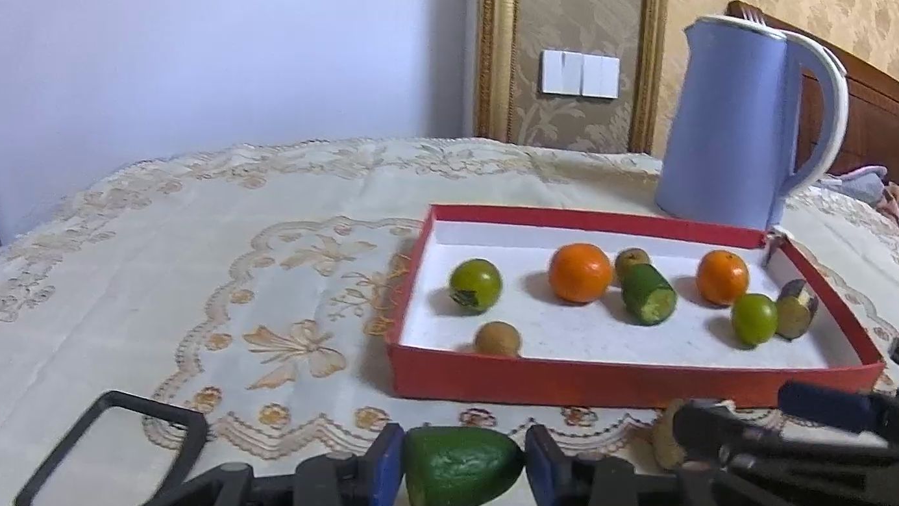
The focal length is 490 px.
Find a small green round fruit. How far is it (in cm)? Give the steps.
Pixel: (476, 283)
Endpoints: (452, 272), (499, 296)
Span in the image = √((499 − 452)² + (296 − 272)²) = 53 px
Actual span ≈ 3.3 cm
Depth = focal length × actual span / span in the image = 490 × 3.3 / 53 = 30.5 cm
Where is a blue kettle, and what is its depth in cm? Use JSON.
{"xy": [728, 168], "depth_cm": 42.8}
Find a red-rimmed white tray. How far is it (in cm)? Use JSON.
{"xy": [837, 353], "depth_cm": 28.1}
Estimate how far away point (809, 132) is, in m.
1.004
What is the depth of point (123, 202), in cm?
50.1
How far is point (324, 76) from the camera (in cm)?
87.0
